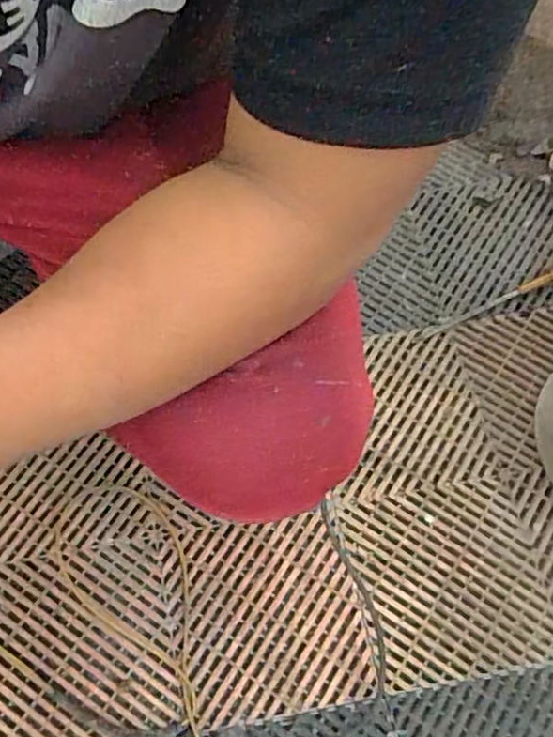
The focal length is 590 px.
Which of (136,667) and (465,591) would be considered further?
(465,591)

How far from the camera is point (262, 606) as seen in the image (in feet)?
1.945

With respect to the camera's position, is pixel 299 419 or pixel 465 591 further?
pixel 465 591

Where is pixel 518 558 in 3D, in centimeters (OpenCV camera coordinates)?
(25.6, 20.7, 64.4)

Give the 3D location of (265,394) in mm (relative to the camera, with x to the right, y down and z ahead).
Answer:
(-7, 15, 295)

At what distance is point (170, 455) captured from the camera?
30.9 centimetres

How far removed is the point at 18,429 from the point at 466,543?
53.5 cm

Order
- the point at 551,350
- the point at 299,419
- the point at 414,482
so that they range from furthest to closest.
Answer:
the point at 551,350, the point at 414,482, the point at 299,419

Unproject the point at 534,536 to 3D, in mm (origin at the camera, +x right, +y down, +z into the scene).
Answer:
(276, 186, 656)

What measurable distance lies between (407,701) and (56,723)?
0.347 meters

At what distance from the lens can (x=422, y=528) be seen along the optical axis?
652 millimetres

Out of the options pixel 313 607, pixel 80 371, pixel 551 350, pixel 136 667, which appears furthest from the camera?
pixel 551 350

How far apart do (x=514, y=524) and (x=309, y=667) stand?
274mm

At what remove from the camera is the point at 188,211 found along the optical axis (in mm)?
251

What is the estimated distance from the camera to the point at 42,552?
0.583 m

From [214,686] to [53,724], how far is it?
16.2cm

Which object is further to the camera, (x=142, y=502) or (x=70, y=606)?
(x=142, y=502)

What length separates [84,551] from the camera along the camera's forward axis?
593 millimetres

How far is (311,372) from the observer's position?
0.308 meters

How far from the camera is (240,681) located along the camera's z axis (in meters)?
0.557

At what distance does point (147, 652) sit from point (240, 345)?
42.1cm

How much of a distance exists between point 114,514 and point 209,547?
0.112 m

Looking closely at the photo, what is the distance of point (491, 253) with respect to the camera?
2.738 ft
